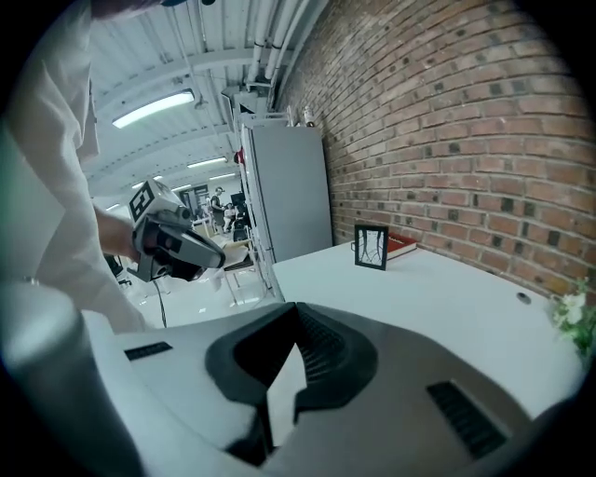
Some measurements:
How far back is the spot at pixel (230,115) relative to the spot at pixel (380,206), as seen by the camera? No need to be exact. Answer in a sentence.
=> Subtracting the depth of the spot at pixel (380,206) from that of the spot at pixel (230,115) gives 119 centimeters.
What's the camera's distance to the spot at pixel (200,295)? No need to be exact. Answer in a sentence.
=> The z-distance from the camera to the spot at pixel (200,295) is 157 centimeters.
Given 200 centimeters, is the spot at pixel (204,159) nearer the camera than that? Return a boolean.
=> False
